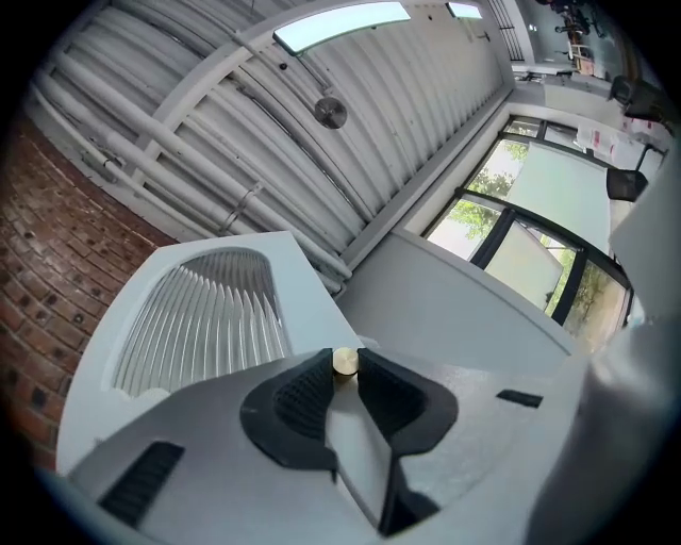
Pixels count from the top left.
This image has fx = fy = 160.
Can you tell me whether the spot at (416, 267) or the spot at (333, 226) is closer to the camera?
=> The spot at (416, 267), by the look of it.
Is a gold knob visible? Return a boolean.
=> True
